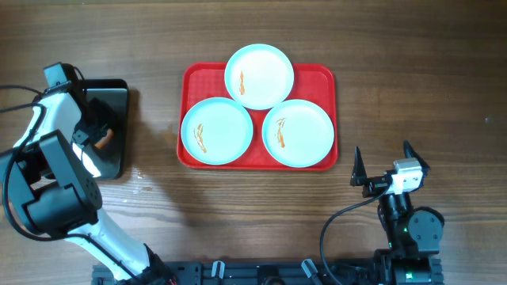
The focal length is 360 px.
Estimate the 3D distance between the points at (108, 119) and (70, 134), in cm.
26.0
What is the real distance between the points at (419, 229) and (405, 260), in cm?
9.6
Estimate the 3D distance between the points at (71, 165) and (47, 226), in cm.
9.2
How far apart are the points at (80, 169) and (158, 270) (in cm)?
29.3
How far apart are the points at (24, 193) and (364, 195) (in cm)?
58.4
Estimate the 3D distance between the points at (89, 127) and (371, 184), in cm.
60.4
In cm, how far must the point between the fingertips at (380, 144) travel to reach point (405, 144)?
4.8
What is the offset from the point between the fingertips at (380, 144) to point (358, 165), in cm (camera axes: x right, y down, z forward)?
-5.7, 4.2, -3.8
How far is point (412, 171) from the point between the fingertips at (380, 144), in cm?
8.1
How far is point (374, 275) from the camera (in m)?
0.710
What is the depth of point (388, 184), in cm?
68.0
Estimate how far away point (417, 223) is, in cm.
59.0
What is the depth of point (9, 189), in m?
0.474
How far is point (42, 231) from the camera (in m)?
0.499
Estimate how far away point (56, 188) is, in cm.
49.1
